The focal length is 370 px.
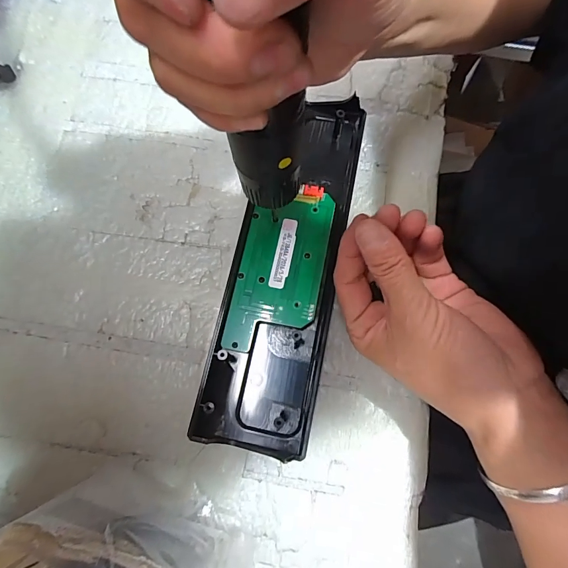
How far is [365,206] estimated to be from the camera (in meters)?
0.265

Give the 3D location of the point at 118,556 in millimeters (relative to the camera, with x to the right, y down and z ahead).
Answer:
(-67, 111, 150)

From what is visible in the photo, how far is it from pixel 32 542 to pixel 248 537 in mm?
111

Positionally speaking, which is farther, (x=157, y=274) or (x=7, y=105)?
(x=7, y=105)

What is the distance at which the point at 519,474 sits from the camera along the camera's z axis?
174 millimetres

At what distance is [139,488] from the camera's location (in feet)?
0.699

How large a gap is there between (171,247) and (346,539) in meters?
0.213

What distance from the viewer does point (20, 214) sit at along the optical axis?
265 mm

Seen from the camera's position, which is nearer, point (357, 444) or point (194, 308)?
point (357, 444)

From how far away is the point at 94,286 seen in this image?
9.89 inches

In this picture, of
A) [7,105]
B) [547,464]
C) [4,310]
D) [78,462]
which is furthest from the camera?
[7,105]

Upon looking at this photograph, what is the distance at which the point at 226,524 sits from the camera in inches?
8.25

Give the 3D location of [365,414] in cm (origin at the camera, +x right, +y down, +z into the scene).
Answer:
(5.0, 8.1, 22.9)

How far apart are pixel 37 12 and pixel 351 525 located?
0.455 metres

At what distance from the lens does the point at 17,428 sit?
9.03 inches

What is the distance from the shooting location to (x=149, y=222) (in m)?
0.263

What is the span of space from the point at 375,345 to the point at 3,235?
10.42 inches

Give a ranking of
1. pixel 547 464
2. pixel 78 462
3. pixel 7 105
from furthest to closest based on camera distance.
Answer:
pixel 7 105, pixel 78 462, pixel 547 464

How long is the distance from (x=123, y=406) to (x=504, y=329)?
22.3 cm

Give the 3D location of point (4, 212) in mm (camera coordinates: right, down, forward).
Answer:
(-202, -52, 265)

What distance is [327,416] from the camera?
23.0 cm

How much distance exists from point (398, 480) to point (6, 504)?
0.763 feet
